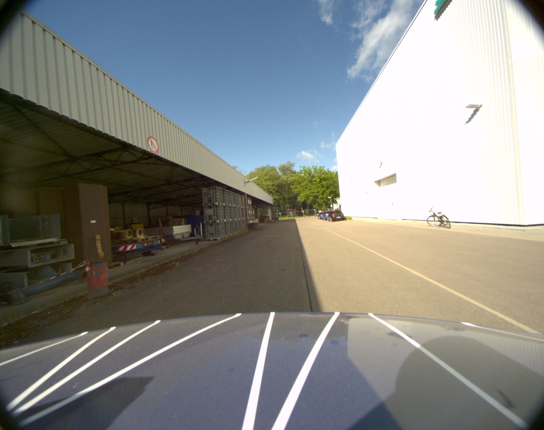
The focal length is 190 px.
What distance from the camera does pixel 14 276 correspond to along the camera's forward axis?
478cm

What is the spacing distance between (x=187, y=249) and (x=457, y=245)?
11.6m

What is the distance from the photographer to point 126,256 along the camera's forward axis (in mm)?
6760

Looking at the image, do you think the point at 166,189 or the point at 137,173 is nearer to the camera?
the point at 137,173

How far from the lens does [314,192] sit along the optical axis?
57225mm

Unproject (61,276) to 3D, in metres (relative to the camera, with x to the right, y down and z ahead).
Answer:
(-5.46, 1.52, 4.92)

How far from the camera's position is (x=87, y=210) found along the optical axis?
5547 mm

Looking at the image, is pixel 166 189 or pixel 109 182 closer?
pixel 109 182

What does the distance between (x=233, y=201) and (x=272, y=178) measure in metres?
46.6

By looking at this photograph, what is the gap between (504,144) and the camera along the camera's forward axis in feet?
27.8

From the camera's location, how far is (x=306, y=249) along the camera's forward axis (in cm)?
850

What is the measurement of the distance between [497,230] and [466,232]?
1127 mm

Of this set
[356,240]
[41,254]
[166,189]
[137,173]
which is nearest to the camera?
[41,254]

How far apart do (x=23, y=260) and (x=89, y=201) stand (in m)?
2.03

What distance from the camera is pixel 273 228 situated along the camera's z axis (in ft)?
70.4

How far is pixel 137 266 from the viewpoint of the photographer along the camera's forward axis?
7066mm

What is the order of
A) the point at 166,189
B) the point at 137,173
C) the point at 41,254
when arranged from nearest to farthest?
the point at 41,254, the point at 137,173, the point at 166,189

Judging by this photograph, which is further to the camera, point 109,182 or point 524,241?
point 109,182

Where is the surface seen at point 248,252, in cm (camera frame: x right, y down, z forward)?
(-111, 160, 867)

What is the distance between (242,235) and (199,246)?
581cm

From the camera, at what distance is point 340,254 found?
23.3 feet

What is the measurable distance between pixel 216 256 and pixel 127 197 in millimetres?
17369

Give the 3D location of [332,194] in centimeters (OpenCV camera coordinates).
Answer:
(1611, -609, 5214)
